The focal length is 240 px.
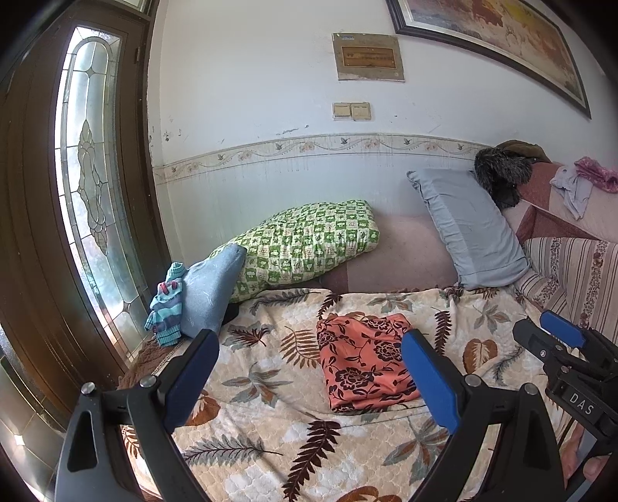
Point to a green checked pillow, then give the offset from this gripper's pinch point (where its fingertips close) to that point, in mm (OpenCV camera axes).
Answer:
[305,247], offset (-8, -96, 664)

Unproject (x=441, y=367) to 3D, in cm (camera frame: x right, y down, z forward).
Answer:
(5.3, 4.0, 7.7)

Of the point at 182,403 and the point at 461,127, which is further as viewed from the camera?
the point at 461,127

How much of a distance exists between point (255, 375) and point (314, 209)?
2.290ft

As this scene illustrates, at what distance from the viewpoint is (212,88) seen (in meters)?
0.893

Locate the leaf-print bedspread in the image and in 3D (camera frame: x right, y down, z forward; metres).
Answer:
(270, 417), at (-0.073, 0.299, 0.392)

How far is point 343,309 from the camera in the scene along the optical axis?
0.760 meters

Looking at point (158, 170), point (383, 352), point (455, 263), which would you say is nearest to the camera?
point (383, 352)

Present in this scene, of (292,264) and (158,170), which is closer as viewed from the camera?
(292,264)

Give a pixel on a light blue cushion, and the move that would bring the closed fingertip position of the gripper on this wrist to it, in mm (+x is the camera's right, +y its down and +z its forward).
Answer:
(208, 293), offset (-303, 50, 544)

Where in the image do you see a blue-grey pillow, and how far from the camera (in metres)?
(467, 227), 0.741 metres

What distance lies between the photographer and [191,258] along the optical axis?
51.10 inches

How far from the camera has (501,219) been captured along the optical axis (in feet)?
2.524

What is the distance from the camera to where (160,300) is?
63.6 centimetres

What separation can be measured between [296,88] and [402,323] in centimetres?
108.2

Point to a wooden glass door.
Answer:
[89, 185]

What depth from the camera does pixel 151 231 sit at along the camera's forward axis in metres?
1.046

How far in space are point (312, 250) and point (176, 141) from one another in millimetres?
984

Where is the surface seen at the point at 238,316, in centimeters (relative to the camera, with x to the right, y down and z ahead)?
(-22.8, 16.8, 74.4)

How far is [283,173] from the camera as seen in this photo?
105.9cm

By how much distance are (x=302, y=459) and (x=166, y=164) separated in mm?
1421

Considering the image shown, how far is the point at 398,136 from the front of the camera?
93.3cm
